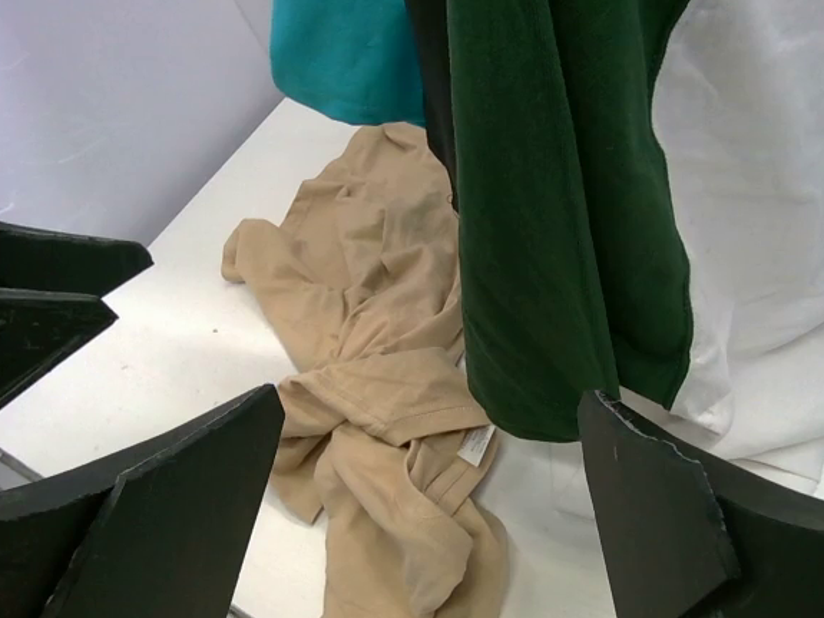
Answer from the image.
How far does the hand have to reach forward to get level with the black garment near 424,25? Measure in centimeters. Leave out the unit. 19.7
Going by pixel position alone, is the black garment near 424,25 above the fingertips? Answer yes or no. yes
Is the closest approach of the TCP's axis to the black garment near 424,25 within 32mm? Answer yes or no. yes
